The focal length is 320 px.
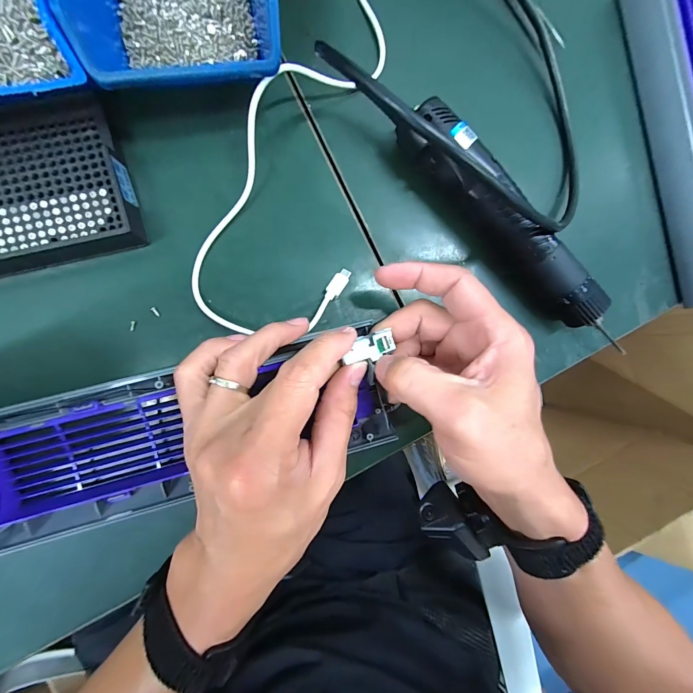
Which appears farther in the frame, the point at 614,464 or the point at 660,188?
the point at 614,464

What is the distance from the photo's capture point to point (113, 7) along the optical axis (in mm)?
209

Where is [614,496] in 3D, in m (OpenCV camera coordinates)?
(0.475, 0.267, 0.564)

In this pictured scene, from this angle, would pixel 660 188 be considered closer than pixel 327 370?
No

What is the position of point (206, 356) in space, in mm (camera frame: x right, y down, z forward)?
(-80, 5, 180)

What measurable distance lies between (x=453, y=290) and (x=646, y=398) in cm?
82.8

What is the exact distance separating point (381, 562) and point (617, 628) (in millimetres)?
202

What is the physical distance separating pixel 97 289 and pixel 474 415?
0.250 m

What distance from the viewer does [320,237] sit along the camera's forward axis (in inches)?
9.29

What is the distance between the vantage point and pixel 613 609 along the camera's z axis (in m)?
0.202

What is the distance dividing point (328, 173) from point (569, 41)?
0.257 m

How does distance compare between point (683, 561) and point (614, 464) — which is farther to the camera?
point (683, 561)

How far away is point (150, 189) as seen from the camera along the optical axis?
0.226 metres

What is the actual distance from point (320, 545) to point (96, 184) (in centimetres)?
36.0

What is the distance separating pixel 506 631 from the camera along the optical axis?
1.137 ft

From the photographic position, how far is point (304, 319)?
203mm

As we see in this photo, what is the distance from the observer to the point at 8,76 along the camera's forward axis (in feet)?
0.635

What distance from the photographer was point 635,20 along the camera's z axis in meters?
0.259

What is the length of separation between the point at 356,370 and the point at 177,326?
0.136 meters

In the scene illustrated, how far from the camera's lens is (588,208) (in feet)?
0.940

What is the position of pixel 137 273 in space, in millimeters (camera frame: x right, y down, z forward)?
(-144, -50, 218)

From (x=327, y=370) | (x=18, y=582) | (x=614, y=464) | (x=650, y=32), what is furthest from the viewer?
(x=614, y=464)

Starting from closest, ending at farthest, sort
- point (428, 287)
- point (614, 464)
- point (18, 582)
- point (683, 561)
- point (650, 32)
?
point (428, 287) < point (18, 582) < point (650, 32) < point (614, 464) < point (683, 561)
